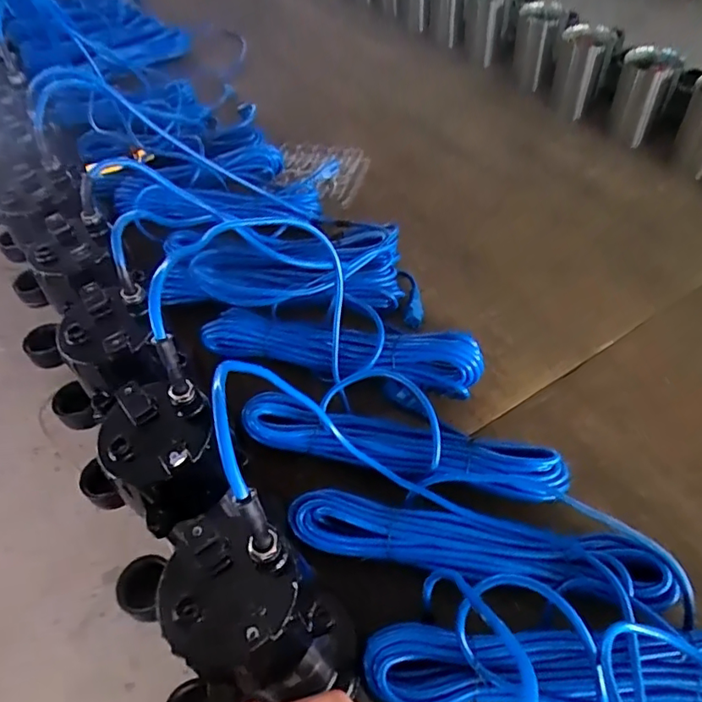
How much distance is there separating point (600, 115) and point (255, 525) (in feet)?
3.74

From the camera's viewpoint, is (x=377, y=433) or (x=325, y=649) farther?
(x=377, y=433)

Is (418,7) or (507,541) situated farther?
(418,7)

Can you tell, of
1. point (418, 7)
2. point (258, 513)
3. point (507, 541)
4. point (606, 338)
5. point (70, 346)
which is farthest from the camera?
point (418, 7)

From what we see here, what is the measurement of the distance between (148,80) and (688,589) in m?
1.34

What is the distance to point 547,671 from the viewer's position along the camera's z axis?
0.45 meters

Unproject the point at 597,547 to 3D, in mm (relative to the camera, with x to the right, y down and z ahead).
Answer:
(223, 178, 498)

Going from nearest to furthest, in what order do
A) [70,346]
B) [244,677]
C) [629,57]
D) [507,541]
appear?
1. [244,677]
2. [70,346]
3. [507,541]
4. [629,57]

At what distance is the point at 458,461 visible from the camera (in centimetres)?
56.6

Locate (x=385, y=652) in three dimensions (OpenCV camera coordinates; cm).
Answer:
(2.8, 25.1, 45.8)

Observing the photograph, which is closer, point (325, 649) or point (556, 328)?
point (325, 649)

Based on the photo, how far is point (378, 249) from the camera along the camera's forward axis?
763mm

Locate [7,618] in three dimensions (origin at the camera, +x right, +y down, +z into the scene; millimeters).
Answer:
(-844, 657, 1353)

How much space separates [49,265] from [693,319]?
2.547 ft

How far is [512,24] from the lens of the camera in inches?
47.51

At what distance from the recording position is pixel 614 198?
0.88 meters

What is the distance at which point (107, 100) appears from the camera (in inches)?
38.94

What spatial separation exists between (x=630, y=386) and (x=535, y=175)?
389mm

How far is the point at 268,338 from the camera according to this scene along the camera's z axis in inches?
27.48

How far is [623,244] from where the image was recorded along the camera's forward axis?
808 millimetres

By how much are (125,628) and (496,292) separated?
3.847 ft

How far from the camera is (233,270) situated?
2.585 feet

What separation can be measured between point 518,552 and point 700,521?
212 millimetres
